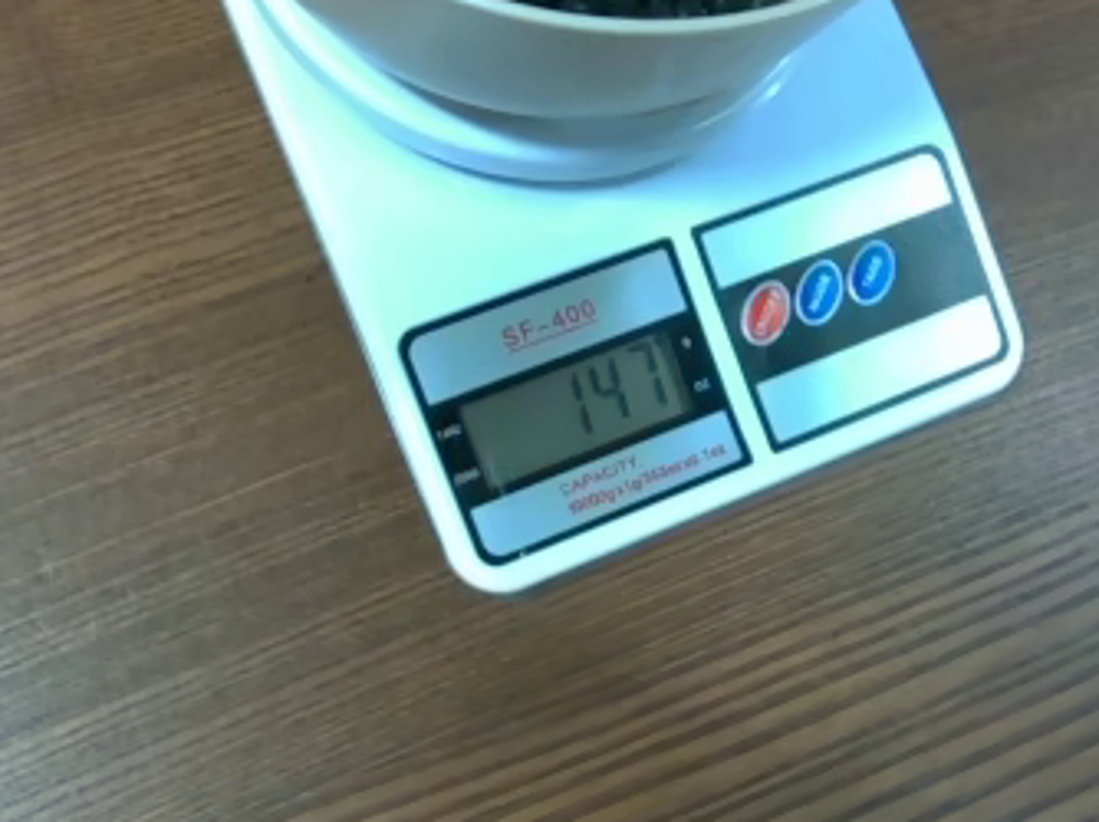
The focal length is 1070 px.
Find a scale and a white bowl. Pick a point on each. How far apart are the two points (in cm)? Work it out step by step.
Scale: pixel (672, 330), depth ≈ 24.4 cm
White bowl: pixel (498, 54), depth ≈ 17.5 cm
Offset in the image plane ≈ 5.0 cm
Depth offset = 24.4 - 17.5 = 6.9 cm
Straight-line distance = sqrt(offset in the image plane^2 + depth offset^2) = sqrt(5.0^2 + 6.9^2) = 8.5 cm
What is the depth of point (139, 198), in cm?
25.1
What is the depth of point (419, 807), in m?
0.244
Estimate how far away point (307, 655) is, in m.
0.245
